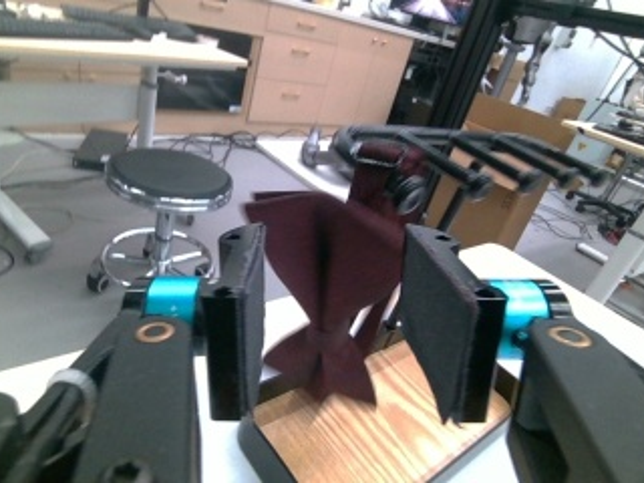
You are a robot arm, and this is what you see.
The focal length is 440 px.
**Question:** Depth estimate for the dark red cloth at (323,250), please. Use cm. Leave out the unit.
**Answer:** 15.6

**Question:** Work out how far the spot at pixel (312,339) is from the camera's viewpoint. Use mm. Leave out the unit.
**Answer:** 189

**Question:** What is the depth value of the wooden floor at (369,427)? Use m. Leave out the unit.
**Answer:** 0.284

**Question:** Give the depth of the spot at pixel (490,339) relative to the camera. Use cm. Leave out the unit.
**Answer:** 7.5

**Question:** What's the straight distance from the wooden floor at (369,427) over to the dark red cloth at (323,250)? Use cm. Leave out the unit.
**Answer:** 17.5

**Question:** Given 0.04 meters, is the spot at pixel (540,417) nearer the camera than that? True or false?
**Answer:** False

